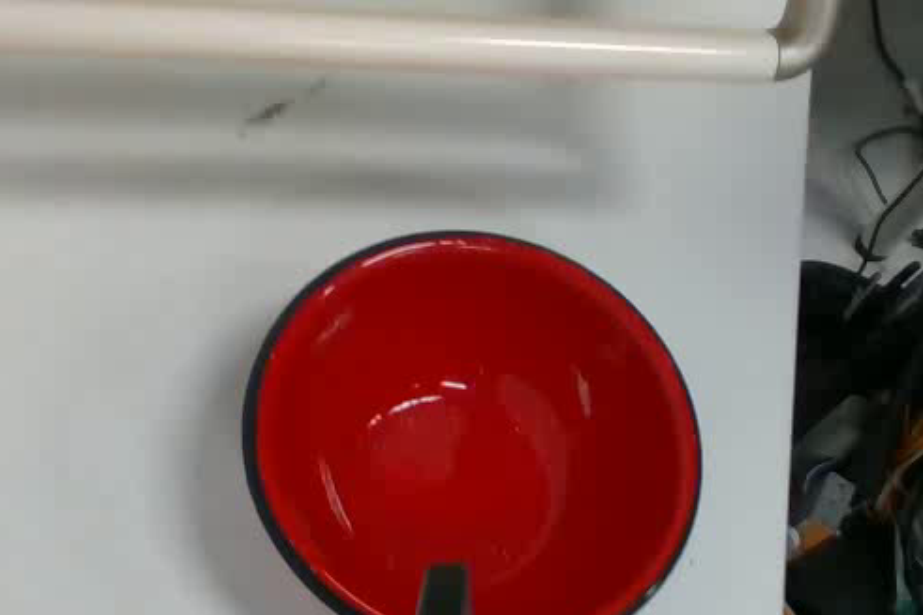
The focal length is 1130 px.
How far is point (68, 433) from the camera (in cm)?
39.7
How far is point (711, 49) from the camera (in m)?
0.37
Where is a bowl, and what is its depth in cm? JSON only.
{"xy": [474, 444], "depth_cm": 42.7}
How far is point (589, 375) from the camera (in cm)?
41.8
